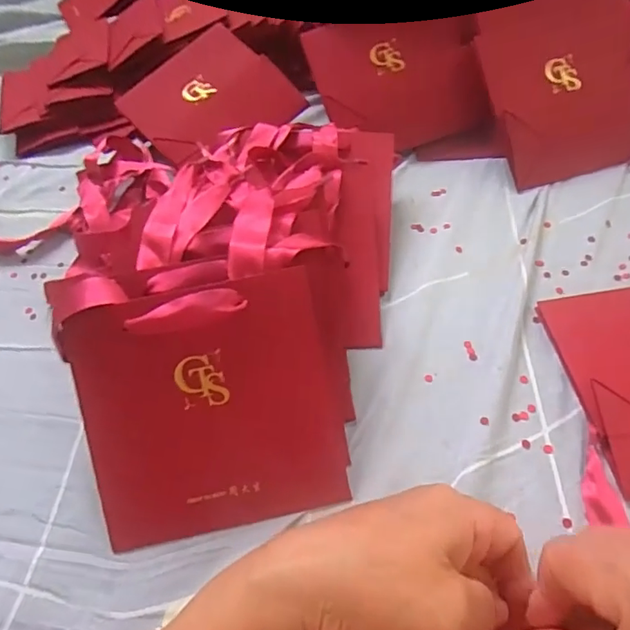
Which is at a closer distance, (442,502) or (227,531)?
(442,502)

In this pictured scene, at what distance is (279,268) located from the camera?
0.29 m

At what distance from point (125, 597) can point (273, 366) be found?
147mm

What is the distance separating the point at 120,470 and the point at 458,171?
37.7 cm

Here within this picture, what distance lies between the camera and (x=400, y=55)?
1.601 ft

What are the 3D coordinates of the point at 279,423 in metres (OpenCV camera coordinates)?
(-0.020, 0.062, 0.291)

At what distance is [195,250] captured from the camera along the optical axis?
1.063 feet

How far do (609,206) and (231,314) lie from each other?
33.9cm

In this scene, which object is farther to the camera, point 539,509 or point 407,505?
point 539,509

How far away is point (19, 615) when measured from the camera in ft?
0.89

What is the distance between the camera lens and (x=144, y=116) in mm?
515

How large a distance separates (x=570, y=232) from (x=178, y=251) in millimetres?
307

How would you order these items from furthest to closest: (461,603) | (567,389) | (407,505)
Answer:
(567,389) → (407,505) → (461,603)

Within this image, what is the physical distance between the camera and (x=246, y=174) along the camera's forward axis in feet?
1.22

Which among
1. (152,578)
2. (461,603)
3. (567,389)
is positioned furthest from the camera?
(567,389)

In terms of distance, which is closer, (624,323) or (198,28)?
(624,323)

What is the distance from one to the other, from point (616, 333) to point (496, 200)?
6.17 inches

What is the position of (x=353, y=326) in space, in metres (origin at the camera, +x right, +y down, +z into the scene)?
(0.027, 0.008, 0.359)

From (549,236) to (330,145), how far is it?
19.1 cm

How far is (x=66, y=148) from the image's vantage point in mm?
551

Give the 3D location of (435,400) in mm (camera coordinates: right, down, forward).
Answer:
(78, 56, 332)

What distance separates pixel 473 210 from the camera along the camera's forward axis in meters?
0.44

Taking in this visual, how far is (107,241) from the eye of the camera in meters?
0.44
